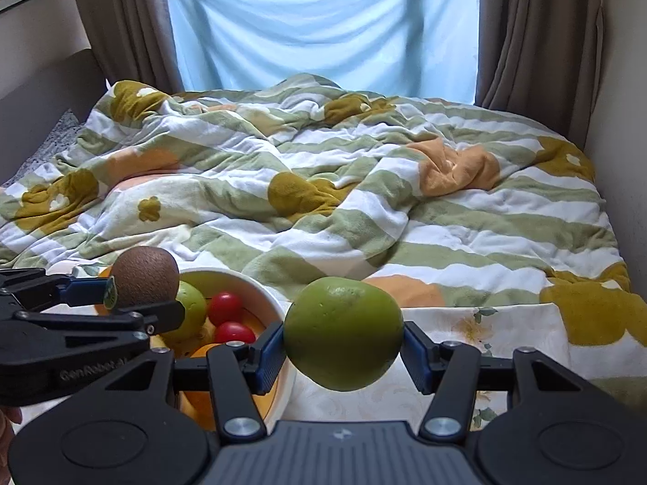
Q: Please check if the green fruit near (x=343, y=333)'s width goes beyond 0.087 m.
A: no
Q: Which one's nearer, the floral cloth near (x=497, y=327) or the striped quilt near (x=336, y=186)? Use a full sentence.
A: From the camera's viewpoint, the closer of the floral cloth near (x=497, y=327) and the striped quilt near (x=336, y=186) is the floral cloth.
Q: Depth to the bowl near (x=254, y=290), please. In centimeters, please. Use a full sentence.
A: The z-distance from the camera to the bowl near (x=254, y=290) is 29.0 cm.
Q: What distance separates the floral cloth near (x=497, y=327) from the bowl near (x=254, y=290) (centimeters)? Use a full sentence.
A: The floral cloth near (x=497, y=327) and the bowl near (x=254, y=290) sit about 21.8 cm from each other.
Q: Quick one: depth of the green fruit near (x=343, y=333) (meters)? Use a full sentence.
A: From where the picture was taken, the green fruit near (x=343, y=333) is about 0.114 m away.
